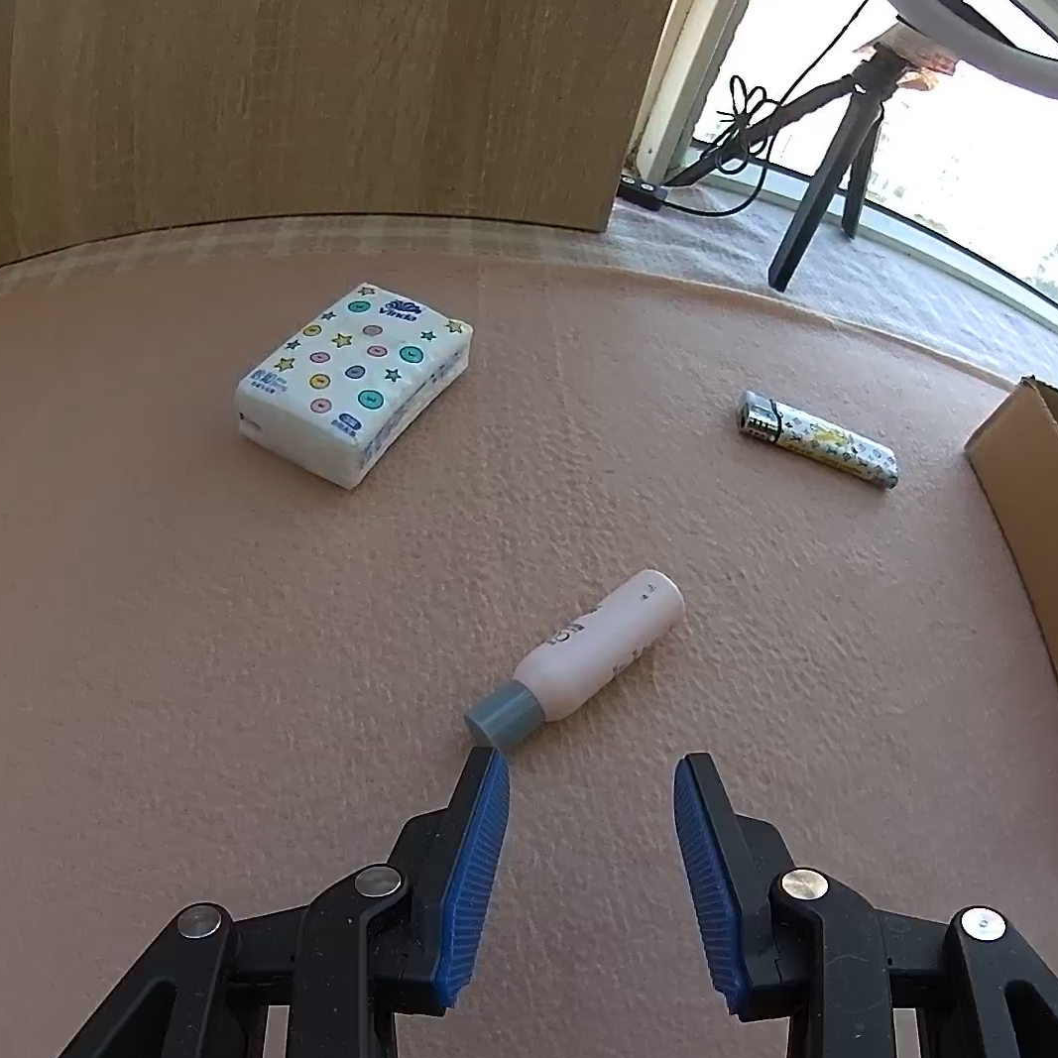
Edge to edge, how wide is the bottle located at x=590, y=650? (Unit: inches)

The bottle located at x=590, y=650: about 0.8 inches.

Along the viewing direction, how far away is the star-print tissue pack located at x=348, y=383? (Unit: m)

0.175 metres or so.

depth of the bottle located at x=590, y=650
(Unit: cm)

It's about 16.6 centimetres away.

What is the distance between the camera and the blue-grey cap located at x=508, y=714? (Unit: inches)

Maybe 6.1 inches.

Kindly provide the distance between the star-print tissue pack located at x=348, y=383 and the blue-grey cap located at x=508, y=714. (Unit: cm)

That's roughly 11.6 centimetres.

